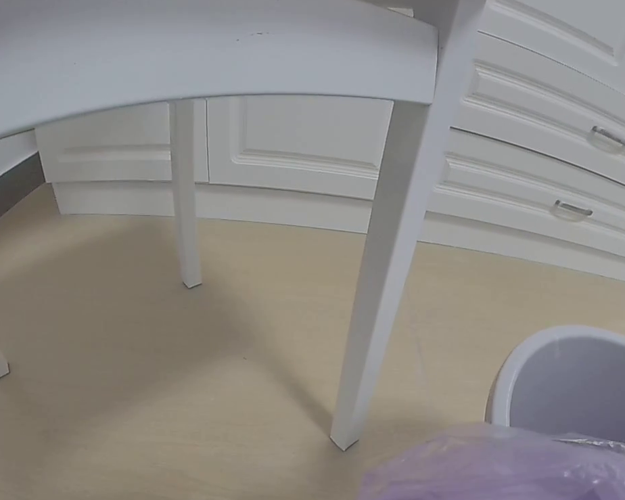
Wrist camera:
Figure out whether pixel (199,174) or pixel (408,423) is nearer the camera. Format: JSON

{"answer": "pixel (408,423)"}

Which is nearer to the camera, would you say: pixel (333,160) or pixel (280,365)? Format: JSON

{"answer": "pixel (280,365)"}

Tell me how far into the scene pixel (509,78) sits, measured from the camera. Measure in cm. Format: JSON

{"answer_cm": 57.5}

I'm wondering how far pixel (199,174) is from pixel (408,423). Measure in cm. Format: JSON

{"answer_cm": 61.5}

How far is pixel (607,312) from where the picture was taken? Measure in cm. Format: JSON

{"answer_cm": 63.4}

More than 150cm between the camera and pixel (319,256)? Format: JSON

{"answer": false}

Estimate how far pixel (607,312) lies from pixel (333,160) in the physical scene. Measure in cm. Format: JSON

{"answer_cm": 71.1}

